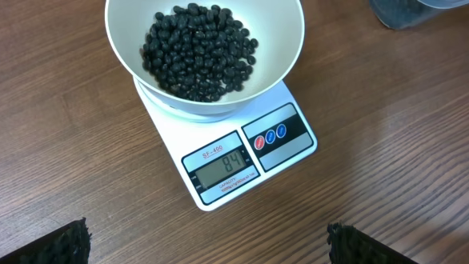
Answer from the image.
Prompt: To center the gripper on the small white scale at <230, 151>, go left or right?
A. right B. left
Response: A

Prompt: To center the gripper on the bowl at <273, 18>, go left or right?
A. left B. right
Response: B

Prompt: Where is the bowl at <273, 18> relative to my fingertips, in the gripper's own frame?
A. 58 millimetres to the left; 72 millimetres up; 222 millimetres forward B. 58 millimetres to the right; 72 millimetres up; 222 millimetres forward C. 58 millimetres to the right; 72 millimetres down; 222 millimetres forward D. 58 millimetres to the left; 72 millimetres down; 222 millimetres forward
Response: B

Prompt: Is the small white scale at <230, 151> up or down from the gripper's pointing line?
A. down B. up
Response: A

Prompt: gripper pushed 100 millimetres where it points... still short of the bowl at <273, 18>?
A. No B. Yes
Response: B

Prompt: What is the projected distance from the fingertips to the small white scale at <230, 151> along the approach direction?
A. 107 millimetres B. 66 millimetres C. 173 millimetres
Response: C

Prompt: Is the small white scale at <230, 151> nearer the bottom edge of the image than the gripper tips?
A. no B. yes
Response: A

